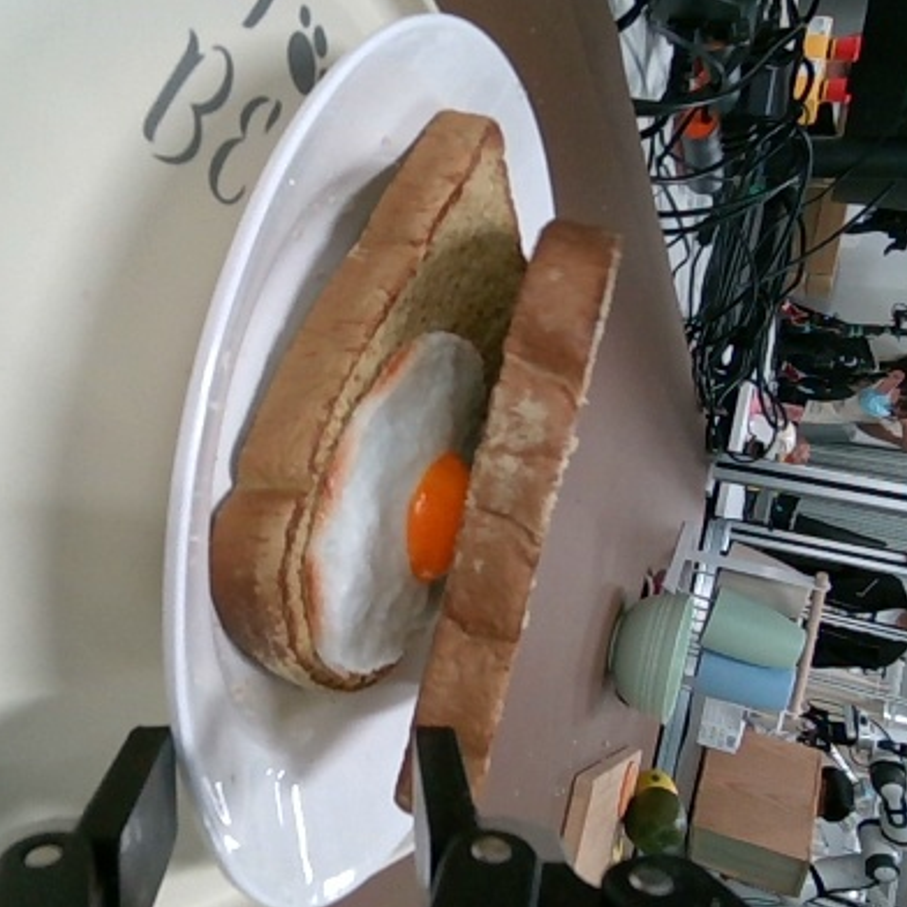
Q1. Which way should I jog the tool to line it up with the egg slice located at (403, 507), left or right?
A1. Pretty sure it's right.

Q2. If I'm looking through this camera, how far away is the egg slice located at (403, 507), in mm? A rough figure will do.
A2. It's about 225 mm away.

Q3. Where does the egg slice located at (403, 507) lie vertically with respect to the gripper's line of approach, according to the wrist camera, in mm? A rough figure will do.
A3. Estimate: 39 mm up.

